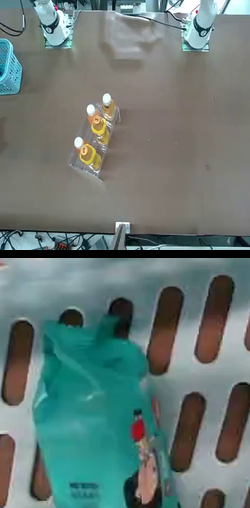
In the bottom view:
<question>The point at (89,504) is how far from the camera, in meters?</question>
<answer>~0.17 meters.</answer>
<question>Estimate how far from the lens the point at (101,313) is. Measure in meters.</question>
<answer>~0.20 meters.</answer>
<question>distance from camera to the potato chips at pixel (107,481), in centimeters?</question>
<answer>~16 centimeters.</answer>
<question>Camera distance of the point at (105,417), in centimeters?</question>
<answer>~16 centimeters.</answer>
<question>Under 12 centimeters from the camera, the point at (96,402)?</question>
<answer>No.</answer>
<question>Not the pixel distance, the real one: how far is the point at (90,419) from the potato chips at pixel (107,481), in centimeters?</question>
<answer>~2 centimeters.</answer>
